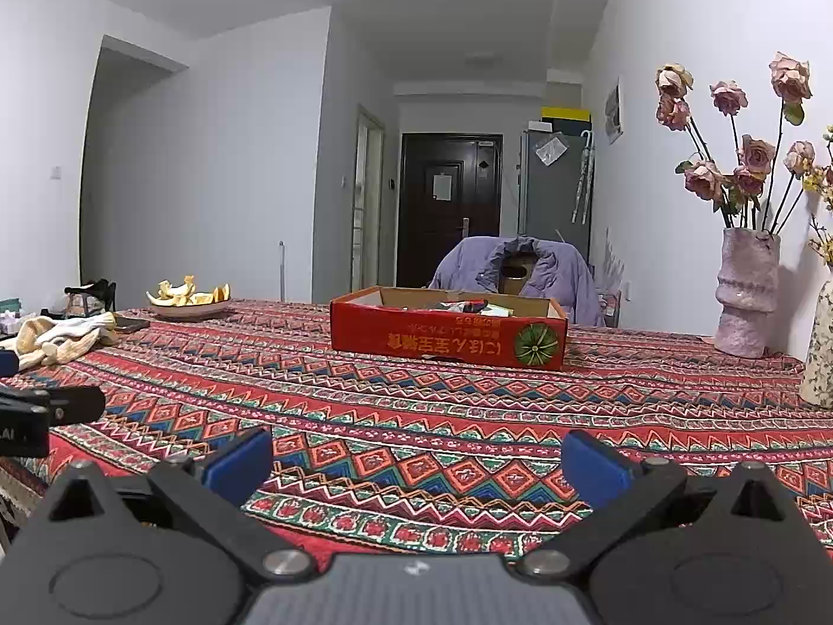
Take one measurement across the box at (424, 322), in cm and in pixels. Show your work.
Physical span: about 32.2 cm
Edge pixels: (330, 313), (565, 336)
Apparent span = sqrt((565 - 330)^2 + (336 - 313)^2) = 236 px
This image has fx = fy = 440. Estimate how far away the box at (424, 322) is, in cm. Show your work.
Distance = focal length * physical span / apparent span = 440 * 32.2 / 236 = 60.0 cm
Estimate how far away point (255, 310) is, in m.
0.892
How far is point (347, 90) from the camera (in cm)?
327.0
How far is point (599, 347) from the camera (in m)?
0.705
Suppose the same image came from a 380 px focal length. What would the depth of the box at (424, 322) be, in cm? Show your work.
Distance = focal length * physical span / apparent span = 380 * 32.2 / 236 = 51.8 cm
